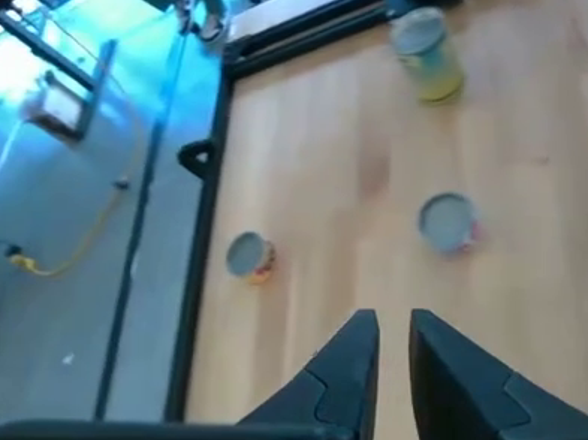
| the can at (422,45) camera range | 557mm |
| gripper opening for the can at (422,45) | 61mm |
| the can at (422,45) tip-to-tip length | 113mm |
